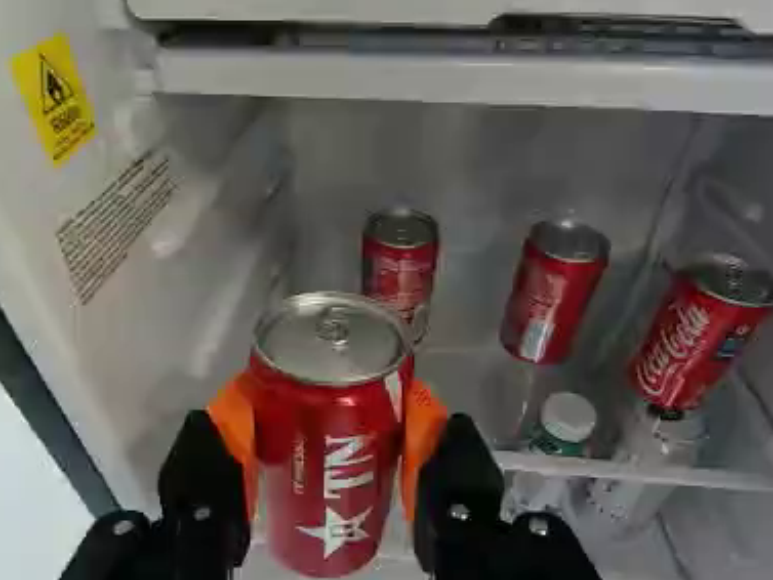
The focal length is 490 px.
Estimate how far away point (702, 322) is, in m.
0.311
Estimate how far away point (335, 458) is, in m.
0.176
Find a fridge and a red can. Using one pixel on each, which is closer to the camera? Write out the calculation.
Fridge: pixel (673, 23), depth ≈ 16.4 cm
Red can: pixel (564, 255), depth ≈ 34.1 cm
Compare the depths: 16.4 < 34.1
Answer: fridge
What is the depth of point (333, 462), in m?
0.176
